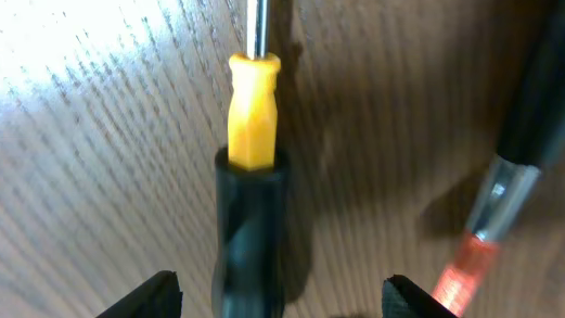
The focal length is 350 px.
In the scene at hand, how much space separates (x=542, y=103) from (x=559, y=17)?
0.055 ft

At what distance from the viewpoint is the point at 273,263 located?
0.097 m

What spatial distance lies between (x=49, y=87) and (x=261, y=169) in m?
0.056

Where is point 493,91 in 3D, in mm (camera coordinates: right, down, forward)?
(49, -16, 82)

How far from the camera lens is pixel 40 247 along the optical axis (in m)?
0.117

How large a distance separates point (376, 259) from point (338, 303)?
2.6cm

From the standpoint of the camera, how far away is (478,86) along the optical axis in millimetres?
81

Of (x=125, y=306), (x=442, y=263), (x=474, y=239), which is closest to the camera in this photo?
(x=125, y=306)

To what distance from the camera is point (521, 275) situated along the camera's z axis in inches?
4.59

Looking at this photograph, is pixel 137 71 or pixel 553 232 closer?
pixel 137 71

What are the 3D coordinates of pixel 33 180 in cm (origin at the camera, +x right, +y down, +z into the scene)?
(-7.2, 0.6, 10.1)

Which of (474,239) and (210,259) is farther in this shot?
(210,259)

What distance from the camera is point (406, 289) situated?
0.267 ft

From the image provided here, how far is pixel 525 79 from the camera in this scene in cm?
7.7

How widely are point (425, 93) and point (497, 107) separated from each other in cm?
1.8

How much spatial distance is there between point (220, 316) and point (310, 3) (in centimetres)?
9.1

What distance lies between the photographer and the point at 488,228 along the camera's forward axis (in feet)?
0.299

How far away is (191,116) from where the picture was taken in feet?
0.290

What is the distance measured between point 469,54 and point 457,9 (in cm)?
1.1

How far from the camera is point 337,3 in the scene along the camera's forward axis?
0.240 feet

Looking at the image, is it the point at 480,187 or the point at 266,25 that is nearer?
the point at 266,25

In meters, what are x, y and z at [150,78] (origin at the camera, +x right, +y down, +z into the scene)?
(-0.031, -0.019, 0.083)

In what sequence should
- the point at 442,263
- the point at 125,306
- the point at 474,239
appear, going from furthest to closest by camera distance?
1. the point at 442,263
2. the point at 474,239
3. the point at 125,306
